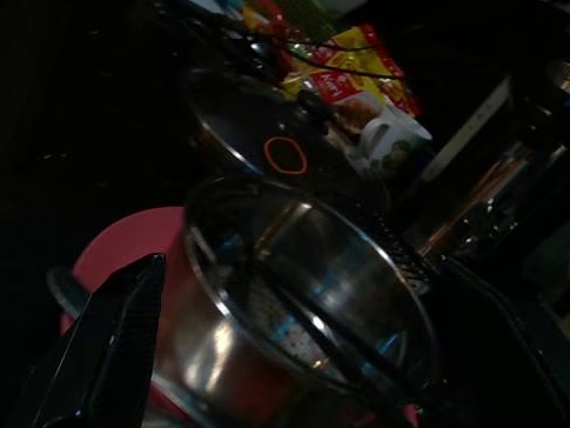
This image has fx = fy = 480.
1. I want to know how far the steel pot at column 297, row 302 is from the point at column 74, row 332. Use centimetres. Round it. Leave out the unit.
20
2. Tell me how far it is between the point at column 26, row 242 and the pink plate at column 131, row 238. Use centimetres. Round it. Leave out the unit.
5
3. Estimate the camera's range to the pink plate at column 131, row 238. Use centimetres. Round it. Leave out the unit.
25
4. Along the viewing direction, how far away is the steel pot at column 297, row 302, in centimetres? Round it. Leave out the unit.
27
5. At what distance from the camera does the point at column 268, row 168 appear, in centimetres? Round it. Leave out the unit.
42
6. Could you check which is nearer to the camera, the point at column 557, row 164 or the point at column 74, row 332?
point at column 74, row 332
